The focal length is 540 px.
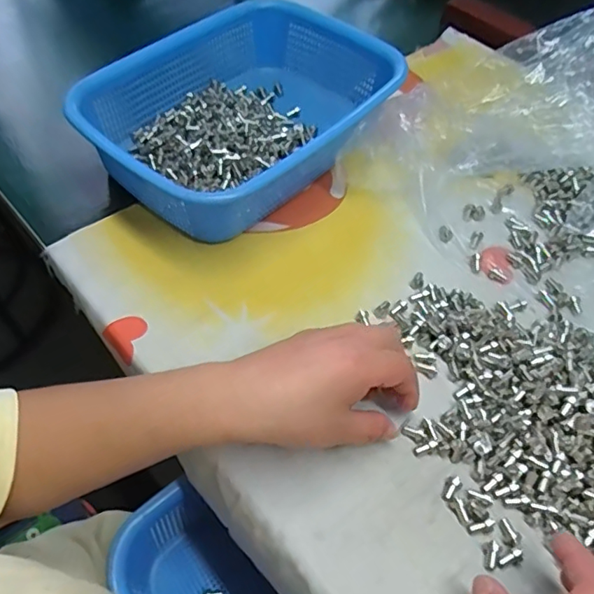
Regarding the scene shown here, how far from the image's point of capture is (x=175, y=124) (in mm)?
526

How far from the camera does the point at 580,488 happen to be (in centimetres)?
34.6

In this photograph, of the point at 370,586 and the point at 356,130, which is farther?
the point at 356,130

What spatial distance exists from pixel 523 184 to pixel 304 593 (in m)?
0.411

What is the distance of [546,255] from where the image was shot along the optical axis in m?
0.470

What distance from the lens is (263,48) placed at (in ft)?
1.928

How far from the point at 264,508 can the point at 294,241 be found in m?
0.227

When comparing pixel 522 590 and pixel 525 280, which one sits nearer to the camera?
pixel 522 590

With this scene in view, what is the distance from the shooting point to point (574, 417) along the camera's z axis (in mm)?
371

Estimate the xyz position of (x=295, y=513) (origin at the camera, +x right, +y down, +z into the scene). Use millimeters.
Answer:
(-1, 136, 334)

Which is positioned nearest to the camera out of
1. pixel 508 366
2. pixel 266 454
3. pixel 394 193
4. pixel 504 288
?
pixel 266 454

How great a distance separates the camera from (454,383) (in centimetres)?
39.4

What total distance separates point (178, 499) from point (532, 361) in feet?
0.943

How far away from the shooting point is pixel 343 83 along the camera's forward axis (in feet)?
1.837

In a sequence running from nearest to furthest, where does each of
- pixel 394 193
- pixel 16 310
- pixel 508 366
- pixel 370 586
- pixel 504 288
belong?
pixel 370 586 < pixel 508 366 < pixel 504 288 < pixel 394 193 < pixel 16 310

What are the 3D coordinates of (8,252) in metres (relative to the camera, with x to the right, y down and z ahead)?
(-0.817, -0.125, 1.481)

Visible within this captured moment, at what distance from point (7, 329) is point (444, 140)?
4.041 feet

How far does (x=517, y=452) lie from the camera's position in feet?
1.178

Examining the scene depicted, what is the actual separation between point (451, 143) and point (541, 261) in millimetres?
131

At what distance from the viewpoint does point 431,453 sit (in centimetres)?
36.3

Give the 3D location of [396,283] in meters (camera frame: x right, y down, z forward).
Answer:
(0.081, -0.011, 0.444)

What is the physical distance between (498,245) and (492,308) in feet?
0.250

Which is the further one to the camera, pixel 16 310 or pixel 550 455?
pixel 16 310
